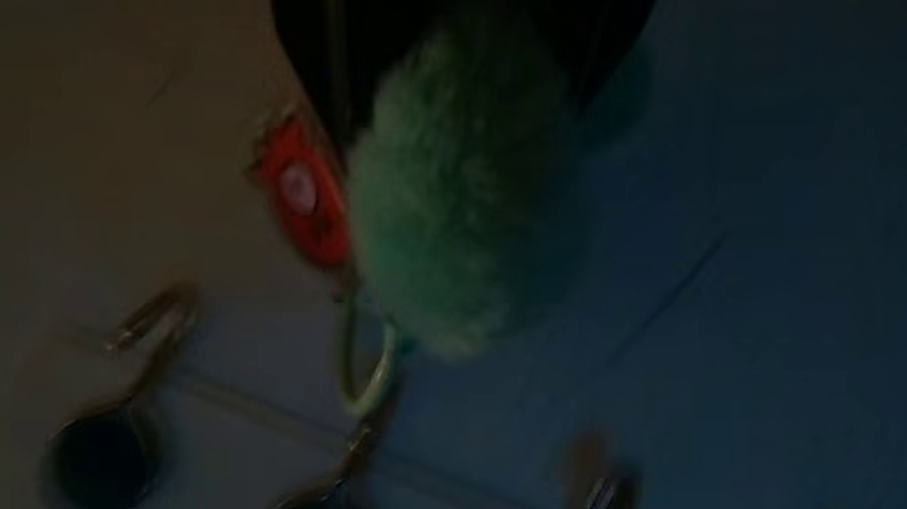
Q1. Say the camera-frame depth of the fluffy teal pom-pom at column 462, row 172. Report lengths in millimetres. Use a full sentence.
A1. The fluffy teal pom-pom at column 462, row 172 is at a depth of 69 millimetres.

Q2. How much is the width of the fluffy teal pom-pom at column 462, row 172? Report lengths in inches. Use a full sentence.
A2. Edge to edge, the fluffy teal pom-pom at column 462, row 172 spans 0.9 inches.

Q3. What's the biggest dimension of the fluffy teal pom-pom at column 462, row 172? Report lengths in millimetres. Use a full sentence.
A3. The estimate for the length of the fluffy teal pom-pom at column 462, row 172 is 35 millimetres.

